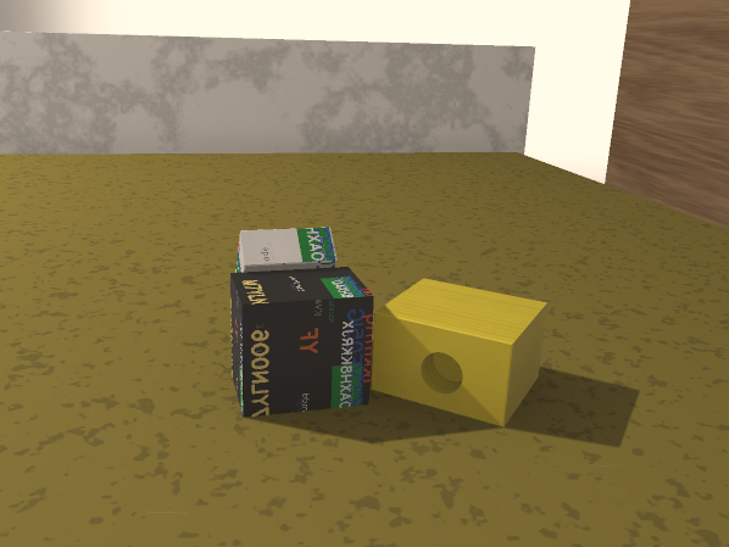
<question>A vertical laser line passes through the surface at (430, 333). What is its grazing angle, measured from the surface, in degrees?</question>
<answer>1 deg</answer>
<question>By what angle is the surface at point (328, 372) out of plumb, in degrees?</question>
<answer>0 deg</answer>
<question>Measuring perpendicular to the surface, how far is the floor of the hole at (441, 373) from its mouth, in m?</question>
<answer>0.014 m</answer>
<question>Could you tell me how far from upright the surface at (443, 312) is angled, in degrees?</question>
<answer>90 deg</answer>
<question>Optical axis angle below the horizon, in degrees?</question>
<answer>18 deg</answer>
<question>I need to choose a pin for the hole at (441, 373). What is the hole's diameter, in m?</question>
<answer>0.019 m</answer>
